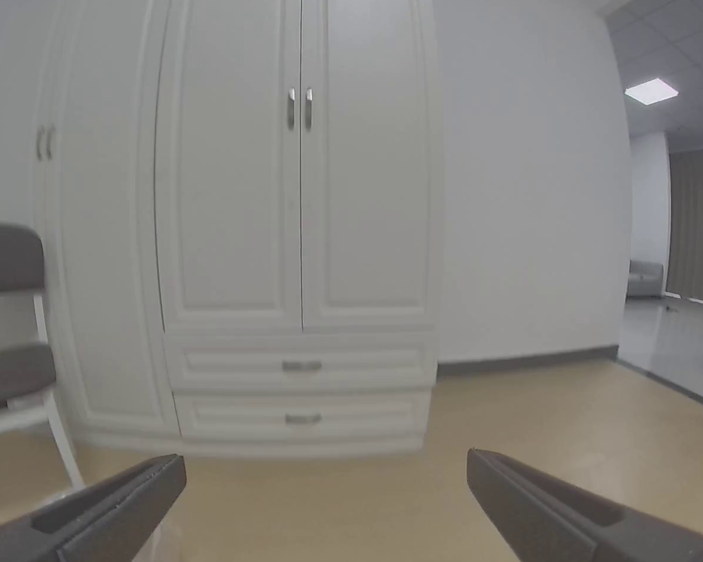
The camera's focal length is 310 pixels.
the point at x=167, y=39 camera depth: 66 cm
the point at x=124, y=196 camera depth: 70 cm
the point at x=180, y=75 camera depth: 68 cm
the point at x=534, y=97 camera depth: 141 cm
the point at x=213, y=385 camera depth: 79 cm
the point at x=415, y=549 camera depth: 56 cm
